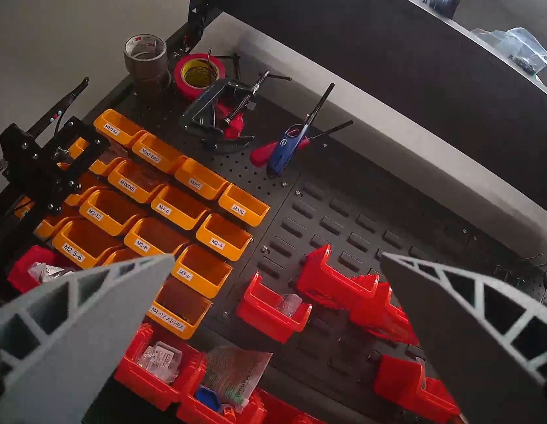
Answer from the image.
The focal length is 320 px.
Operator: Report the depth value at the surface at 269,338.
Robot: The depth is 0.637 m.
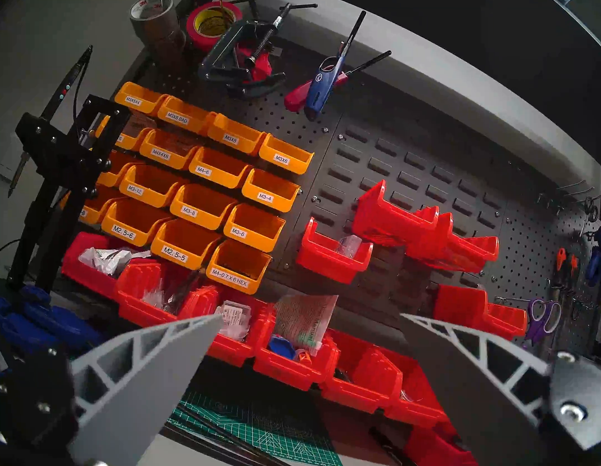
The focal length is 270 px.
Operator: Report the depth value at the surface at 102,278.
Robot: The depth is 0.354 m.
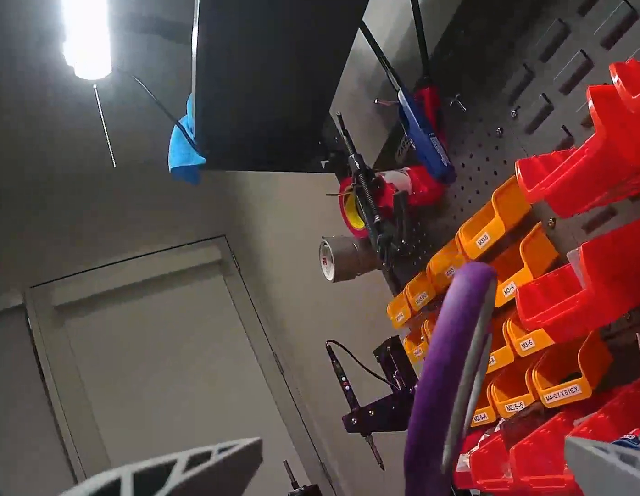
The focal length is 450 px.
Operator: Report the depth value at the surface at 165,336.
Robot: The depth is 2.410 m.
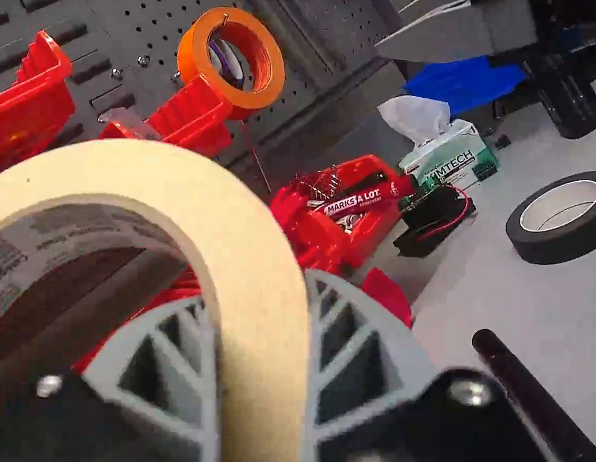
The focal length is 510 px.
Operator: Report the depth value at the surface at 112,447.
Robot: The depth is 0.071 m.
